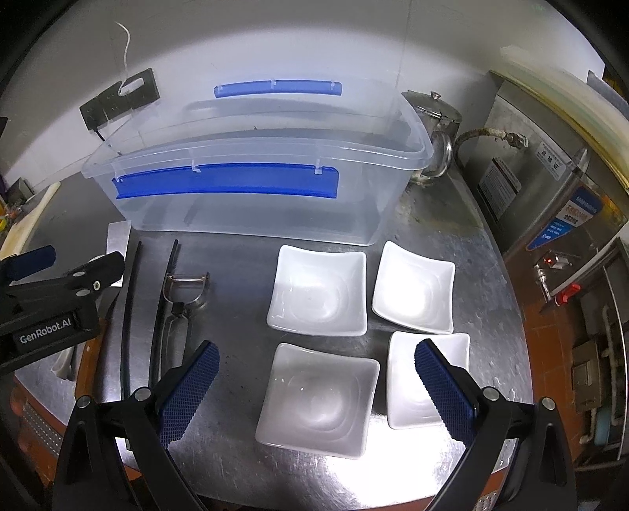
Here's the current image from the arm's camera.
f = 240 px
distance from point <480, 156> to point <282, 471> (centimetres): 51
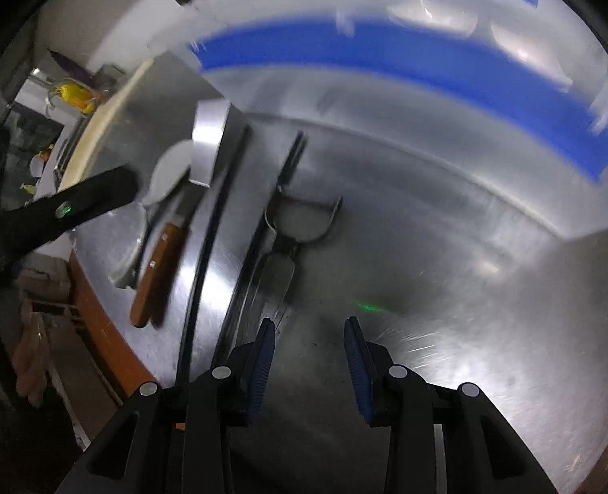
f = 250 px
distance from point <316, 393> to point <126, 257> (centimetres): 29
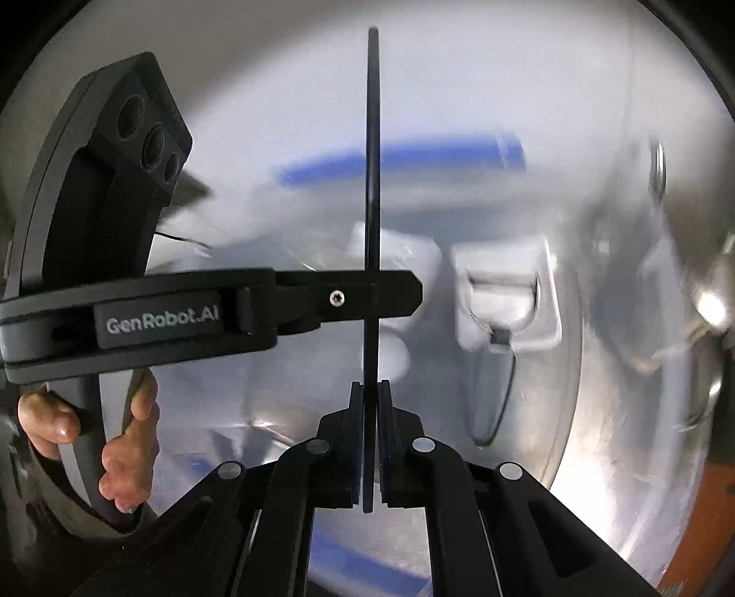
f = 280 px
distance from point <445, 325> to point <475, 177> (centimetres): 18
